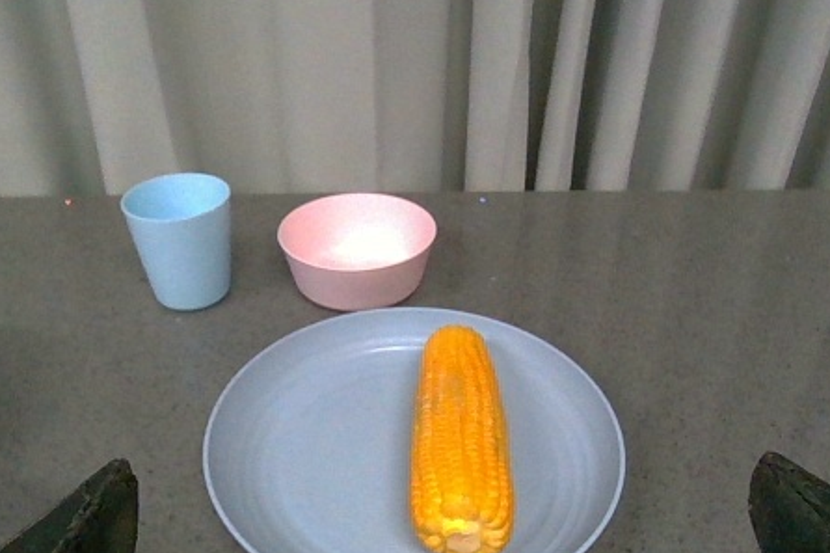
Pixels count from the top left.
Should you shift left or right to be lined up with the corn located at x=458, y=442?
right
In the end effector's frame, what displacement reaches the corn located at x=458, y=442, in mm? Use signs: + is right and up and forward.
[30, -168, 206]
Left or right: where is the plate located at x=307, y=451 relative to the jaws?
left
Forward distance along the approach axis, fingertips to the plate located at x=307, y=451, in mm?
246
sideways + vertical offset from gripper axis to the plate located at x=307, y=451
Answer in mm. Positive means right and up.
[-50, -209]
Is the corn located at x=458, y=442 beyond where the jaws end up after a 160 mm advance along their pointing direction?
yes
